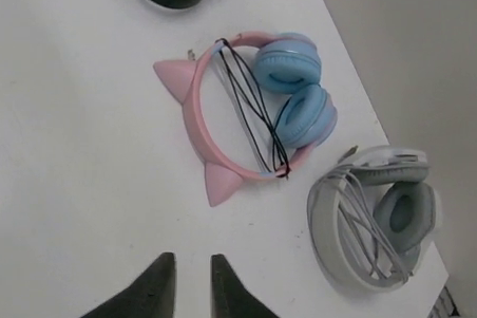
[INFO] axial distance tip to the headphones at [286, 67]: 36.5 cm
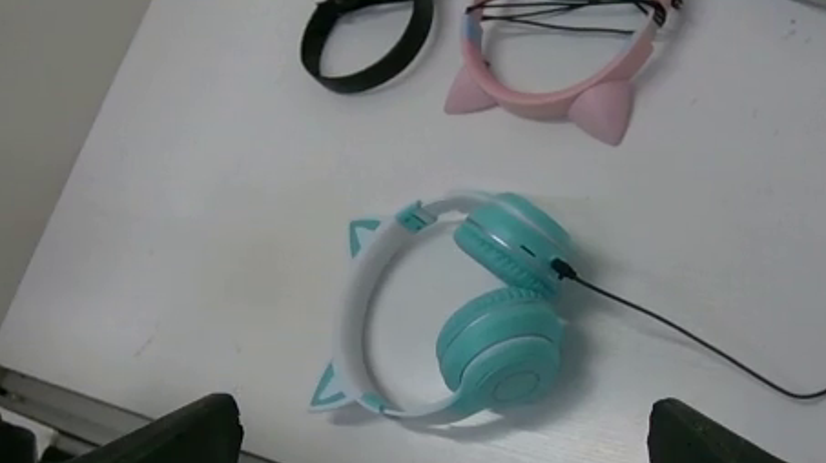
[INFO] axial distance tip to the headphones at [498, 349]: 19.6 cm
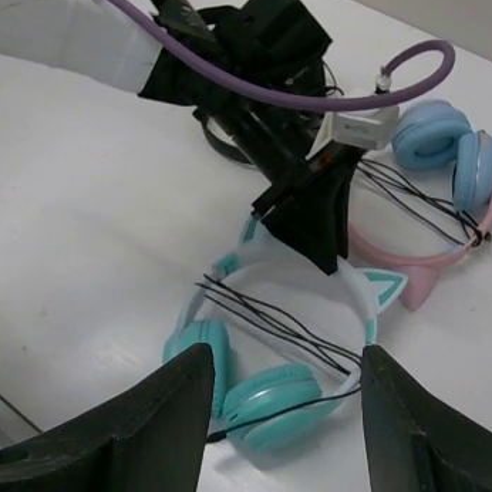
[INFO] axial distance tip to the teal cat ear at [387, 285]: 26.6 cm
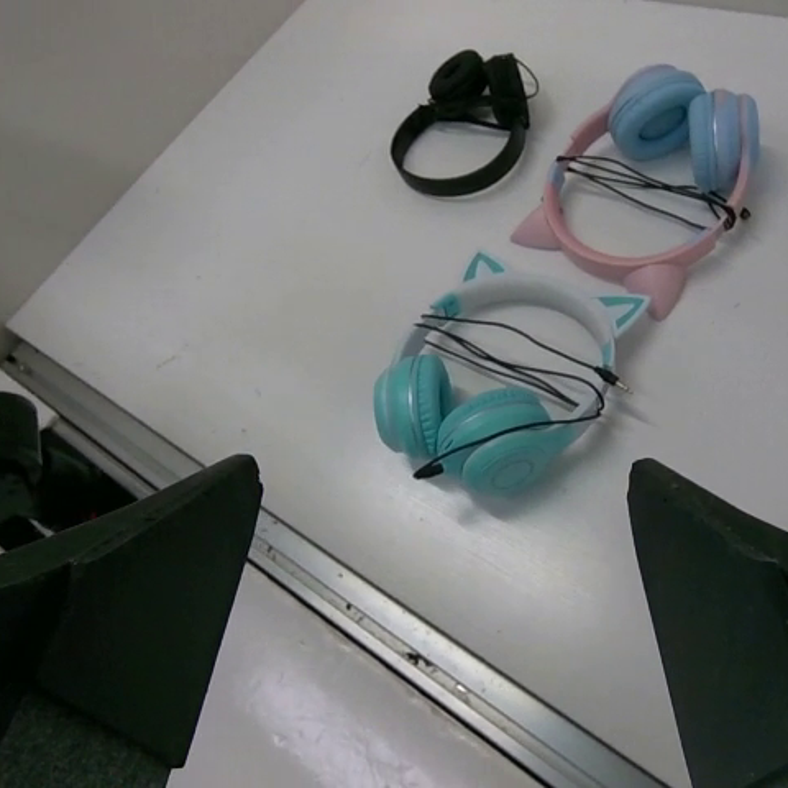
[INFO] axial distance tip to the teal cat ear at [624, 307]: 31.8 cm
